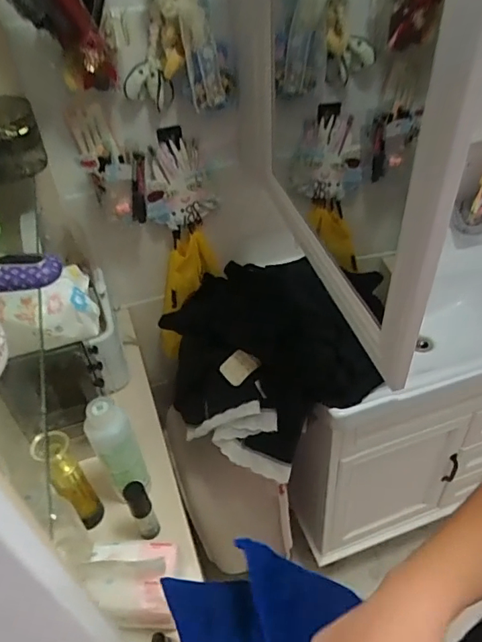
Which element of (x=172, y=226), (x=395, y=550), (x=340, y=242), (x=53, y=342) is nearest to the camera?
(x=53, y=342)

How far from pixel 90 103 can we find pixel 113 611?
763mm

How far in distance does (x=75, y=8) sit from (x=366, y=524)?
1.274 m

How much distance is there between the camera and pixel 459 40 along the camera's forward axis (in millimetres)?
325

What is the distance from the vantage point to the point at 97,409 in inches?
25.72

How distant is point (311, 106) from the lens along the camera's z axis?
0.959 m

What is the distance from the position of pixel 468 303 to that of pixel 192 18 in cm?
87.3

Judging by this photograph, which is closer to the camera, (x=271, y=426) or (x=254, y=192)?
(x=271, y=426)

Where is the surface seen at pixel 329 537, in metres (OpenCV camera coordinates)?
(0.230, 0.564, 1.237)

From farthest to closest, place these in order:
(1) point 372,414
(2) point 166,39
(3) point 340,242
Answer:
(3) point 340,242, (1) point 372,414, (2) point 166,39

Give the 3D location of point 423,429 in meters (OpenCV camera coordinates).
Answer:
(0.392, 0.233, 1.022)

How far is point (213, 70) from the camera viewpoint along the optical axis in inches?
32.97

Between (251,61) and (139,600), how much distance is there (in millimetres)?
847

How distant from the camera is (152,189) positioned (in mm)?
952

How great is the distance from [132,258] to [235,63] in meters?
0.441

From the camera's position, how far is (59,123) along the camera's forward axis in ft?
2.739

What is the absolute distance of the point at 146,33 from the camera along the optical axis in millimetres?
767

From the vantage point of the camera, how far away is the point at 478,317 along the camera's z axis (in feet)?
3.776

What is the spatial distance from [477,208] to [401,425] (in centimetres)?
56.2

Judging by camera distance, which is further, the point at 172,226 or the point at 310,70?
the point at 172,226

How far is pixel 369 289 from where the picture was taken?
3.419ft

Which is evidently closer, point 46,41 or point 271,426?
point 46,41

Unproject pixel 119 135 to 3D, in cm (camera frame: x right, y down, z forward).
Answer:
(-22.0, -33.9, 86.4)
